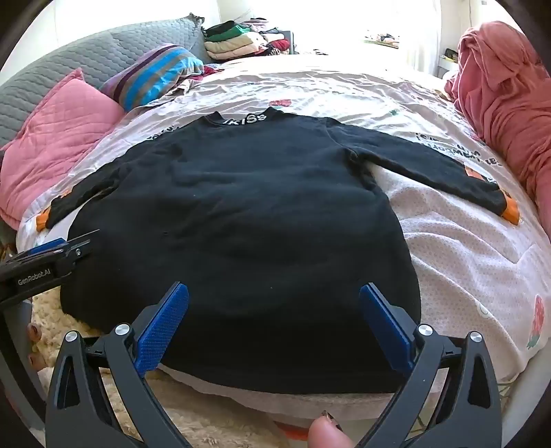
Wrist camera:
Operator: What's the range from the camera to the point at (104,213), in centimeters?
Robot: 22.3 centimeters or so.
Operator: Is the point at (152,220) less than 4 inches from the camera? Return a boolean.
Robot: False
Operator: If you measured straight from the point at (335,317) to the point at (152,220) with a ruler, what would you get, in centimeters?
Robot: 21.2 centimeters or so.
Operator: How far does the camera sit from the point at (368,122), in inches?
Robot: 14.6 inches from the camera.
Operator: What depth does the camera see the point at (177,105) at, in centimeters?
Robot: About 58.2 centimeters.
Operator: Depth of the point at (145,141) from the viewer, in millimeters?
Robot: Close to 395 millimeters.
